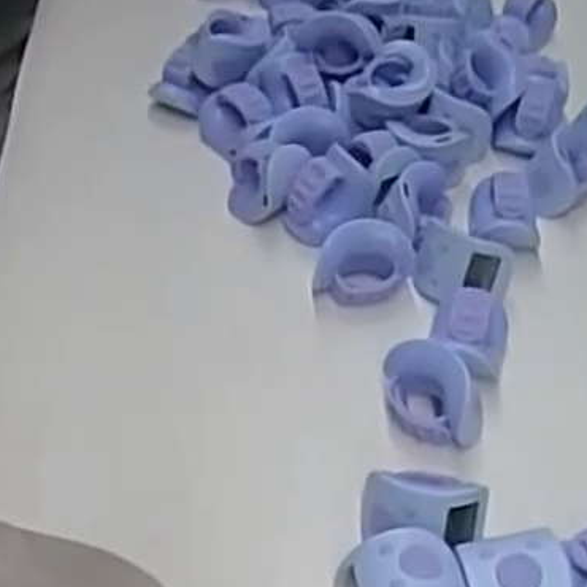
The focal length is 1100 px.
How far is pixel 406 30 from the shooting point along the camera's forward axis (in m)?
0.56

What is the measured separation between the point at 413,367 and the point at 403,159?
113 mm

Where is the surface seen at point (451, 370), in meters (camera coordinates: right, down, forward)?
(0.056, 0.027, 0.383)

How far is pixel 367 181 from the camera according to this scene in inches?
18.51

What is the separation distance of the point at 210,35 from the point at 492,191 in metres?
0.15

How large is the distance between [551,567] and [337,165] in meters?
0.21

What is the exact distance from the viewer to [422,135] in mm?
484

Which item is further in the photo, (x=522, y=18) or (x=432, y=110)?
(x=522, y=18)

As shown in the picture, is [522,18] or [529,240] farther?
[522,18]

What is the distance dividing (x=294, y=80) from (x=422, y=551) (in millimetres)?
266

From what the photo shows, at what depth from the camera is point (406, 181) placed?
0.46m

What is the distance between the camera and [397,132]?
0.49 meters

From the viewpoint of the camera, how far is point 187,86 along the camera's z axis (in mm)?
536

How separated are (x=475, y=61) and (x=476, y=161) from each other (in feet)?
0.15

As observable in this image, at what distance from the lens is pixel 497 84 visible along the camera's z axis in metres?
0.51

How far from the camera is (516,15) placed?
583mm

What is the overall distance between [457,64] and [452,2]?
3.07 inches

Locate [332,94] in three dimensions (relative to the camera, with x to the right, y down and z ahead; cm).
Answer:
(1.9, -9.5, 51.9)

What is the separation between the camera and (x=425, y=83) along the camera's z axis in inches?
19.66

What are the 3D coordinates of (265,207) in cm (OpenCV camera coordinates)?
(-1.2, -3.7, 47.2)
